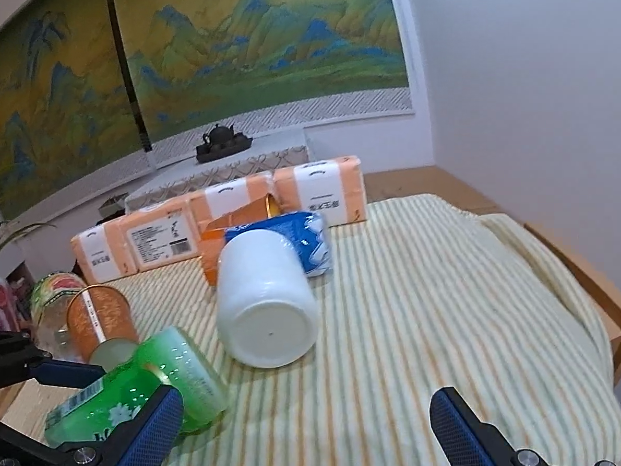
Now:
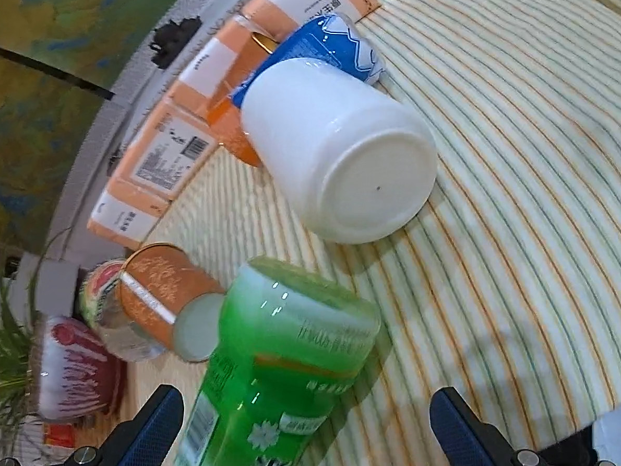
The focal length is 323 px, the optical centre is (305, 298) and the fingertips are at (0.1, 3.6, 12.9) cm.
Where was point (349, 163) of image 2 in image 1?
[259, 309]
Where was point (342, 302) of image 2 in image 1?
[215, 381]
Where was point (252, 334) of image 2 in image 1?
[156, 356]
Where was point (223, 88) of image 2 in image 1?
[226, 220]
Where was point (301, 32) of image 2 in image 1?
[294, 216]
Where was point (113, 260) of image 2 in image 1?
[76, 278]
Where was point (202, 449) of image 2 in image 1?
[77, 405]
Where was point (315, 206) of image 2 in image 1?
[228, 326]
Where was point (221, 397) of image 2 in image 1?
[111, 380]
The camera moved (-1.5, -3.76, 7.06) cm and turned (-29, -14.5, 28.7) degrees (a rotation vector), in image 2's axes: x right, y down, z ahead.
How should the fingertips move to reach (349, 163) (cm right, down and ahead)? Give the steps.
Same point in image 1: (259, 309)
Lens distortion: too large to triangulate
Depth ≈ 11.0 cm
Right of the camera ≈ 1.6 cm
Down from the camera ≈ -4.9 cm
From the fingertips = (right, down, depth) - fingertips = (1.6, -4.9, 11.0) - (0.1, 3.6, 12.9) = (1.5, -8.5, -1.9) cm
Would the fingertips close on that exact spot? no
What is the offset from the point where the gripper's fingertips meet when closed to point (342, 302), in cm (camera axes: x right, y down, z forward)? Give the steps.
Same point in image 1: (215, 381)
Lens distortion: too large to triangulate
Depth ≈ 12.6 cm
Right of the camera = (x - centre x) × depth / focal length = (342 - 305) × 12.6 / 323 = 1.4 cm
Down from the camera = (y - centre y) × depth / focal length = (302 - 298) × 12.6 / 323 = 0.2 cm
From the fingertips = (right, down, depth) - fingertips = (1.4, 0.2, 12.6) - (0.1, 3.6, 12.9) = (1.3, -3.4, -0.3) cm
Would the fingertips close on that exact spot? no
